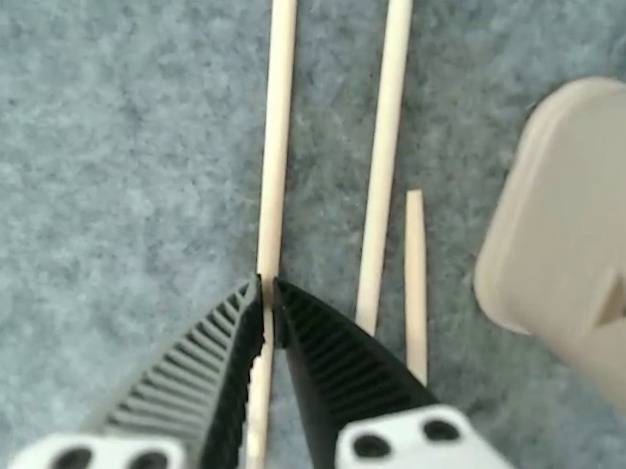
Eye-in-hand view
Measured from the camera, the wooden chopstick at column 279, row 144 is 12cm away.
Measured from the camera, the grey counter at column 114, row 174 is 13cm away.
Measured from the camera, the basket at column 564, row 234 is 11cm away.
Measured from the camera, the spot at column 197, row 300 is 13cm away.
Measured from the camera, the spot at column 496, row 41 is 12cm away.
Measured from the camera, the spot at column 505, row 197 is 13cm away.
